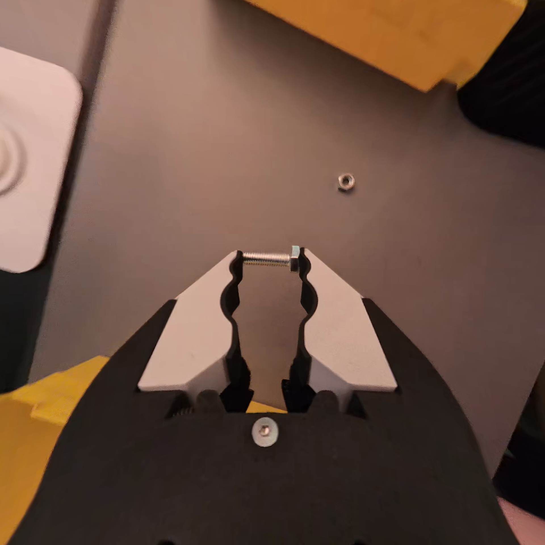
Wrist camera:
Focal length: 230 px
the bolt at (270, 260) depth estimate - 149 millimeters.
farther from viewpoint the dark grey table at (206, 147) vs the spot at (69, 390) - The dark grey table at (206, 147).
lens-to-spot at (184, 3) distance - 240 millimeters.
